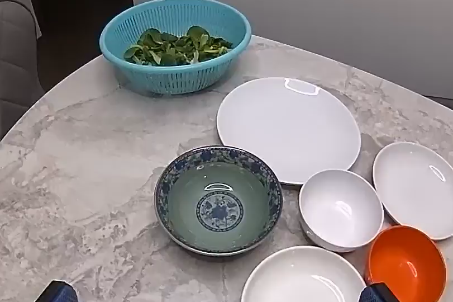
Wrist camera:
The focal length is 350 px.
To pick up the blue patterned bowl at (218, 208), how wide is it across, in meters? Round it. 0.15m
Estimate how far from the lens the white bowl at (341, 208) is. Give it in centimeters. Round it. 44cm
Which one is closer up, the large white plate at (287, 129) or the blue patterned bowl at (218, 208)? The blue patterned bowl
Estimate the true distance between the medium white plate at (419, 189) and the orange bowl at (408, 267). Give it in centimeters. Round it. 15cm
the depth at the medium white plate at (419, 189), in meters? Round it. 0.47m
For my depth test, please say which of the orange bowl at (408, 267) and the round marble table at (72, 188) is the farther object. The round marble table
